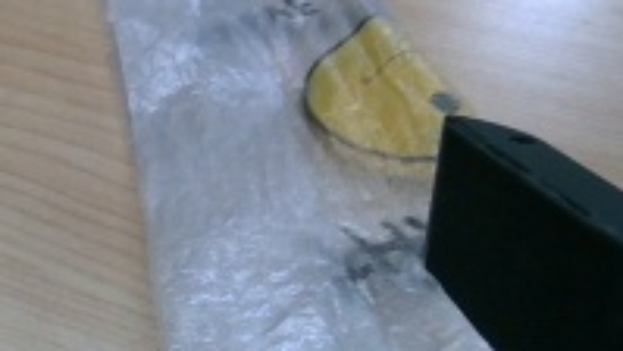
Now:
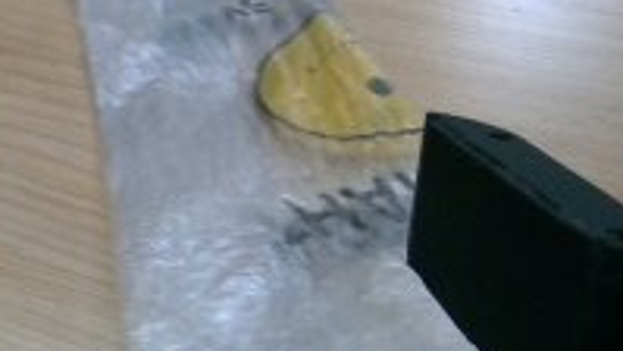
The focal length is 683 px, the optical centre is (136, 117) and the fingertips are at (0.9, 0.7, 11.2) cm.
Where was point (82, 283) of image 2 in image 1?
[114, 313]
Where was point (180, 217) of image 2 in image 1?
[227, 244]
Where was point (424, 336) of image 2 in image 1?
out of view
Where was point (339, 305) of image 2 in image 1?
out of view
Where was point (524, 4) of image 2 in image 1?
[594, 15]
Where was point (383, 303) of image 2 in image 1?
out of view
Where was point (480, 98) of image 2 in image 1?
[555, 119]
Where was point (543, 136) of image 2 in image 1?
out of view
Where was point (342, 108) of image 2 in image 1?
[404, 125]
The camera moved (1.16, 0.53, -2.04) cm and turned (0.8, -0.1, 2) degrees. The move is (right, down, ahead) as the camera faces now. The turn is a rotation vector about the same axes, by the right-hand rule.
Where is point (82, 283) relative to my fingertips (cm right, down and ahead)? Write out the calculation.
Same point in image 1: (114, 313)
Lens distortion: small
With the camera's turn undone = (114, 313) rotated by (-0.8, 0.1, -2) degrees = (122, 324)
Shift in y = 324 - 283 = 41 px
Pixels from centre = 324 - 117 = 207 px
Depth = (focal length * move down - pixels from centre * move ahead) / shift = (683 * 0.53 - 207 * (-2.04)) / 41 = (361.99 - (-422.28)) / 41 = 784.27 / 41 = 19.1 cm
Right of the camera = (x - centre x) * depth / focal length = (82 - 136) * 19.1 / 683 = -1.5 cm
Down from the camera = (y - centre y) * depth / focal length = (283 - 117) * 19.1 / 683 = 4.6 cm
From the fingertips = (right, down, depth) - fingertips = (-1.5, 4.6, 19.1) - (0.9, 0.7, 11.2) = (-2.4, 3.9, 7.9) cm
Between the fingers? no
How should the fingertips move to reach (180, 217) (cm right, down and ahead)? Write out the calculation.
Same point in image 1: (227, 244)
Lens distortion: small
With the camera's turn undone = (227, 244) rotated by (-0.8, 0.1, -2) degrees = (233, 251)
Shift in x = 233 - 180 = 53 px
Pixels from centre = 233 - 136 = 97 px
Depth = (focal length * move right - pixels from centre * move ahead) / shift = (683 * 1.16 - 97 * (-2.04)) / 53 = (792.28 - (-197.88)) / 53 = 990.16 / 53 = 18.7 cm
Right of the camera = (x - centre x) * depth / focal length = (180 - 136) * 18.7 / 683 = 1.2 cm
Down from the camera = (y - centre y) * depth / focal length = (217 - 117) * 18.7 / 683 = 2.7 cm
From the fingertips = (right, down, depth) - fingertips = (1.2, 2.7, 18.7) - (0.9, 0.7, 11.2) = (0.3, 2.0, 7.5) cm
Between the fingers? no
